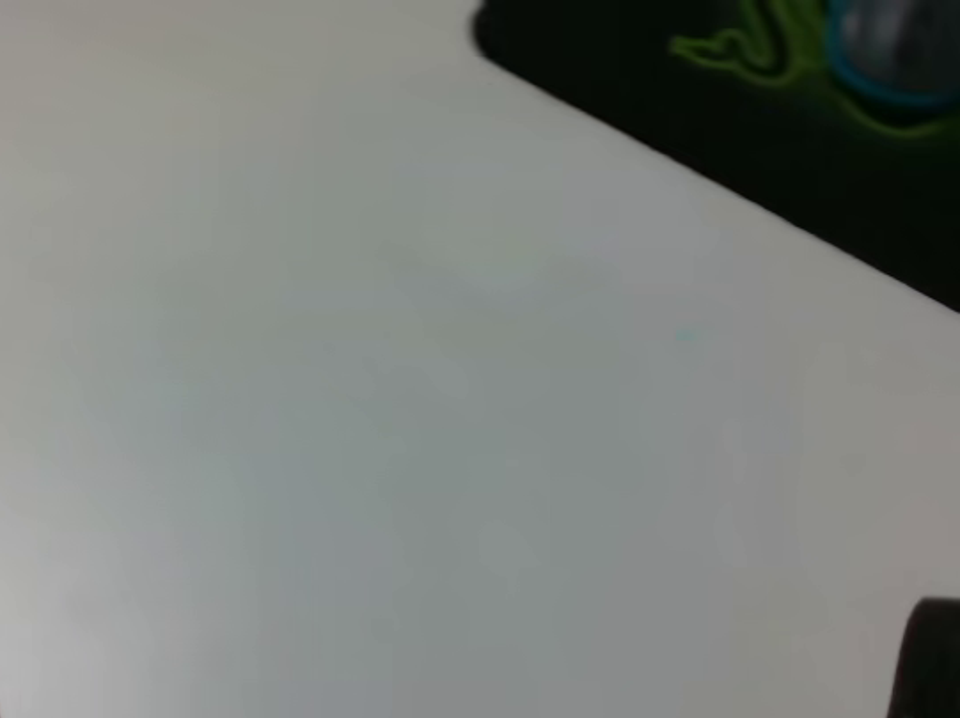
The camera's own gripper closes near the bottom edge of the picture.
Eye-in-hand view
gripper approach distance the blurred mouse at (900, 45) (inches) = 13.5
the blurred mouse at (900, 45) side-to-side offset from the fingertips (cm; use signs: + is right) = +19.2
